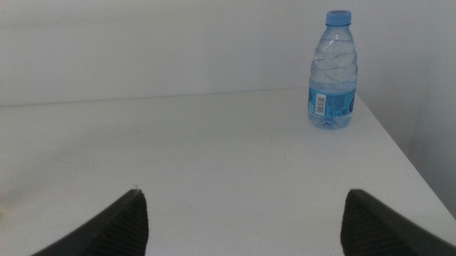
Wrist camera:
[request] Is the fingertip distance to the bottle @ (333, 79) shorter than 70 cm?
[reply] yes
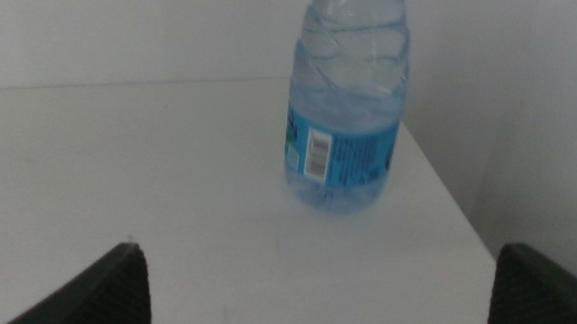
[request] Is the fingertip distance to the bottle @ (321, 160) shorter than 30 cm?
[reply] yes
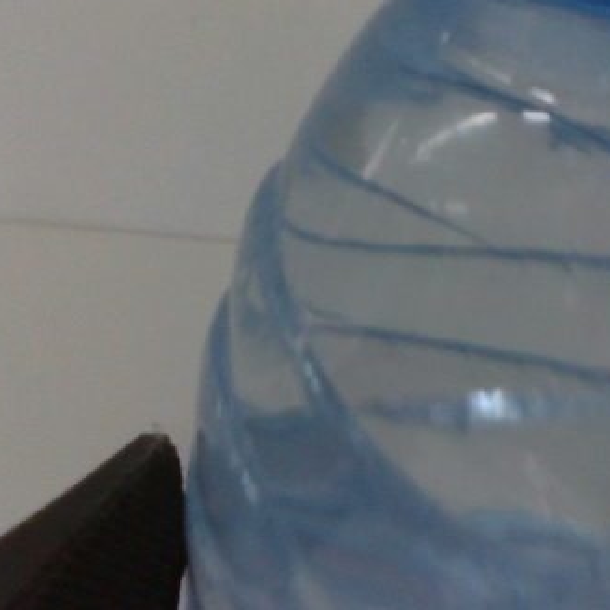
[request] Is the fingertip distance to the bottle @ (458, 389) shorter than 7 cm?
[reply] no
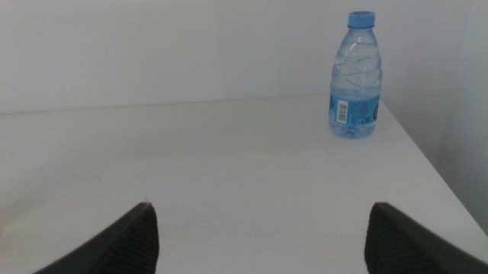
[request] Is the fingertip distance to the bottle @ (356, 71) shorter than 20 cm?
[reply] no
